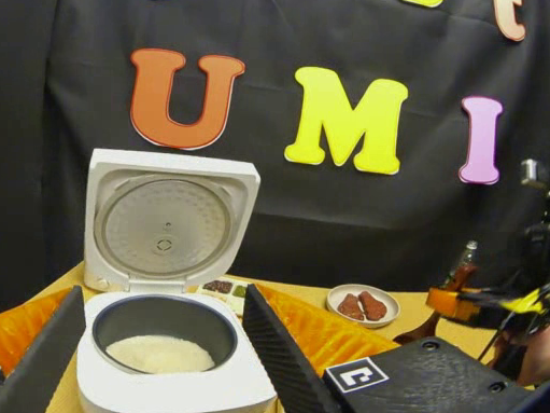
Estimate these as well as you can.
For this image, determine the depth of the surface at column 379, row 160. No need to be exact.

92 cm

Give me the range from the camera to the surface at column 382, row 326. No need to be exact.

72 cm

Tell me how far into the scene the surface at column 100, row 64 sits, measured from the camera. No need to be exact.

76 cm

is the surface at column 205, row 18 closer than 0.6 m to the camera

No

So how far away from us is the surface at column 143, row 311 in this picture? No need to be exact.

48 cm

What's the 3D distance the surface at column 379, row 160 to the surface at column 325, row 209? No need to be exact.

21 cm

